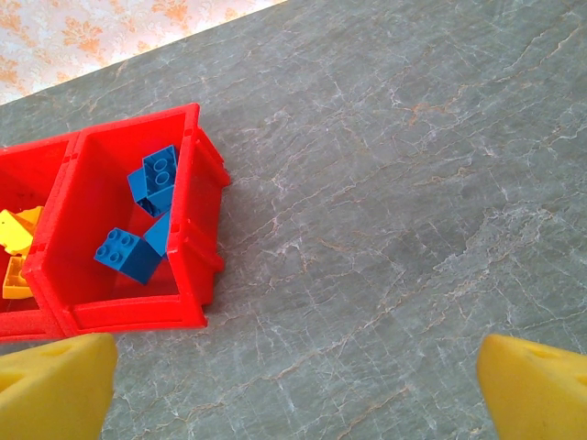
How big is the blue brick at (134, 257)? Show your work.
Actual size ≈ 4.9 cm
Opposite edges: (104, 242), (156, 268)
Size in the image = √((156 - 104)² + (268 - 242)²) = 58 px
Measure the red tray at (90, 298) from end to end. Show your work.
Actual size ≈ 18.0 cm
Opposite edges: (119, 121), (132, 329)
Size in the image = √((132 - 119)² + (329 - 121)²) = 208 px
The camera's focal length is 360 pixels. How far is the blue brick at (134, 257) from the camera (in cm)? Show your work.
Depth = focal length × actual size / size in the image = 360 × 4.9 / 58 = 30.4 cm
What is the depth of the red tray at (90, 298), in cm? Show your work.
Depth = focal length × actual size / size in the image = 360 × 18.0 / 208 = 31.2 cm
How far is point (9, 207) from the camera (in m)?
0.367
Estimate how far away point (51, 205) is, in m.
0.289
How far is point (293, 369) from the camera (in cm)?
26.0
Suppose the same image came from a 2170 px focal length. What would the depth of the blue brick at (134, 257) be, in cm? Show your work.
Depth = focal length × actual size / size in the image = 2170 × 4.9 / 58 = 183.3 cm
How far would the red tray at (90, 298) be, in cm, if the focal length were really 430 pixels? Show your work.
Depth = focal length × actual size / size in the image = 430 × 18.0 / 208 = 37.2 cm
